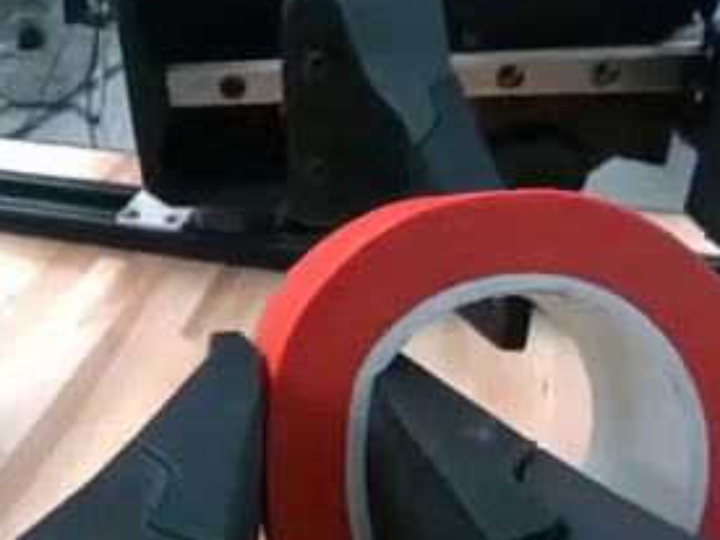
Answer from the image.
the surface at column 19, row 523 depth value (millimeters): 369
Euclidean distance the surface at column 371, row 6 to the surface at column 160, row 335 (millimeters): 384
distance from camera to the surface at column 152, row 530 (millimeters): 60
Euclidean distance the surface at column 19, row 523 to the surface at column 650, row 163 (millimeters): 308
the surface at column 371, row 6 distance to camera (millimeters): 155
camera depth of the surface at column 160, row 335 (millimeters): 507
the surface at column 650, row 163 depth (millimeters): 206
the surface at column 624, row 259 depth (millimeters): 103
